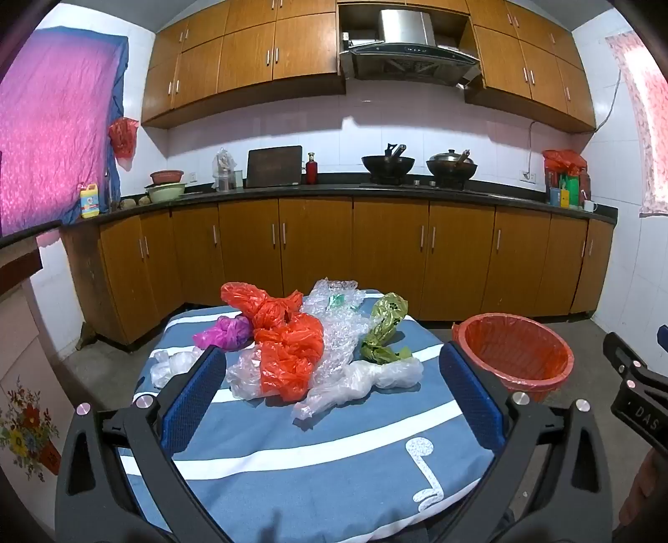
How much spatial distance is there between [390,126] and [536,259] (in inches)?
51.05

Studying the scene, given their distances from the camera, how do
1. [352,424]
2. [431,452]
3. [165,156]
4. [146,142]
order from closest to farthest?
[431,452] → [352,424] → [146,142] → [165,156]

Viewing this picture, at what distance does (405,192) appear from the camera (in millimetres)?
1172

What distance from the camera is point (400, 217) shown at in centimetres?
122.6

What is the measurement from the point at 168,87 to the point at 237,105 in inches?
24.71

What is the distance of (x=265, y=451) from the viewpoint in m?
0.241

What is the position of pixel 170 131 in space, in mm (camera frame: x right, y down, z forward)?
(-1505, -1292, 1762)

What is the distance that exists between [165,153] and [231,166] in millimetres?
908

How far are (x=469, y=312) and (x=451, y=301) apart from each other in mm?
148

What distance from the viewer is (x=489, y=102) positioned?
1297 mm

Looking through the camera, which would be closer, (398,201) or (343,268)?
(398,201)

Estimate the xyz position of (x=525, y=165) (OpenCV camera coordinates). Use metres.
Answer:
(1.497, -0.830, 1.473)

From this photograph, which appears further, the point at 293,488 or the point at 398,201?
the point at 398,201

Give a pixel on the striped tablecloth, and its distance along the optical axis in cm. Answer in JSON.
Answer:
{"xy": [317, 459], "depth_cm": 23.6}

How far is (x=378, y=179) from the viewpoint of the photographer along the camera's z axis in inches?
56.83

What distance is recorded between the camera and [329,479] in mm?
210

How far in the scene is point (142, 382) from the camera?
321 mm

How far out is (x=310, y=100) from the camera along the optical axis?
158.2cm
